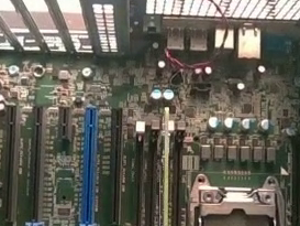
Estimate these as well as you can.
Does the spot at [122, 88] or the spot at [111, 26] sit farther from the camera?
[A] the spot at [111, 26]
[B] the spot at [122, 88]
[B]
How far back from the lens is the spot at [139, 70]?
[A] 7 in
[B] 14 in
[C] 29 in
[B]
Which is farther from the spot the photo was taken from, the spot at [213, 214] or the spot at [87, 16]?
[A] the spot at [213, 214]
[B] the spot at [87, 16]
[A]
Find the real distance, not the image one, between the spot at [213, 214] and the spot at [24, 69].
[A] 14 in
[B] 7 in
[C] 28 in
[B]
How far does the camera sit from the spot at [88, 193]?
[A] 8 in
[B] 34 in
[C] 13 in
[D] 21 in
[C]
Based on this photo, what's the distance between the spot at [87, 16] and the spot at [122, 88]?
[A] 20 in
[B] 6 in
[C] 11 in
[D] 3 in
[D]
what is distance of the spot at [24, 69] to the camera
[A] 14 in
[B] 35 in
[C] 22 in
[A]
